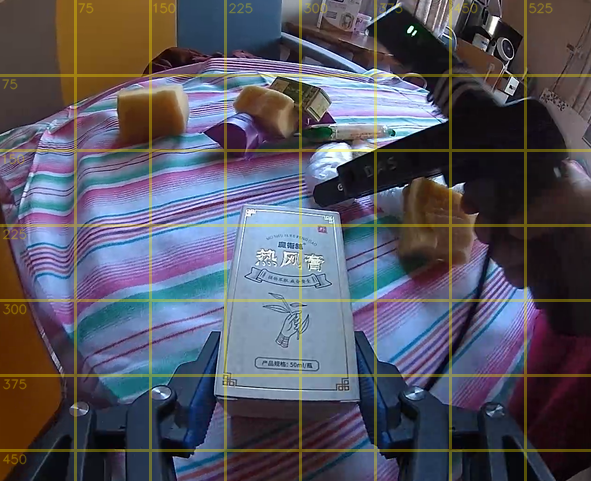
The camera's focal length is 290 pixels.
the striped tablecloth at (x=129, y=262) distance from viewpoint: 166 millimeters
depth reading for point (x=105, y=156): 236 millimeters
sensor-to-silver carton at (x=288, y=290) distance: 113 millimeters
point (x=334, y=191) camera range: 204 millimeters
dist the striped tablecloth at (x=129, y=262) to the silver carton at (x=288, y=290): 119 millimeters
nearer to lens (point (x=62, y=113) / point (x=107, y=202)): point (x=107, y=202)
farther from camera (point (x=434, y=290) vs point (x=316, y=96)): point (x=316, y=96)
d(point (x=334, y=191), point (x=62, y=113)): 483 millimeters
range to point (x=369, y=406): 77 millimeters
